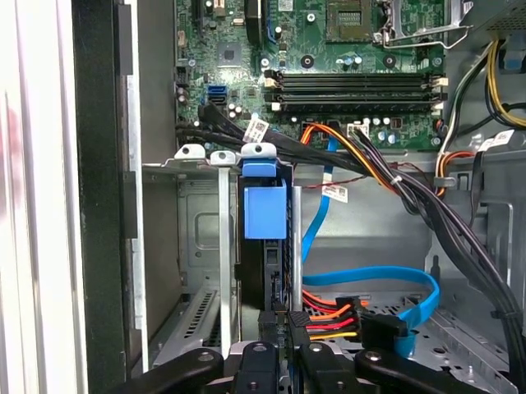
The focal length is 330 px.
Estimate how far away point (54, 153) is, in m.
0.32
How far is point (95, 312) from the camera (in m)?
0.15
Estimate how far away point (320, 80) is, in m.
0.29
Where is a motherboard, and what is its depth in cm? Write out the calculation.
Location: (289, 63)
Endpoints: (175, 75), (443, 75)
Apparent size = 443 - 175 = 268 px
Actual size: about 23.9 cm
Depth = focal length * actual size / apparent size = 330 * 23.9 / 268 = 29.4 cm
